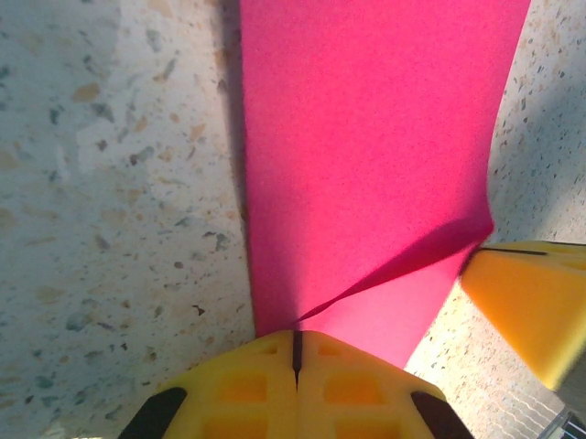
[request] Which one's nearer, the point at (290, 154) or the point at (475, 118)?
[reply] point at (290, 154)
[request] Which one's nearer, the point at (429, 34) or the point at (526, 146)?
[reply] point at (429, 34)
[request] Which one's nearer, the point at (450, 219) or the point at (176, 335)?
[reply] point at (176, 335)
[request] I'd like the distance from the camera to the point at (253, 185). Give it in m. Number only.
[reply] 0.070
[request] Distance, the point at (290, 154) to the point at (253, 185), in m? Number only.
[reply] 0.010
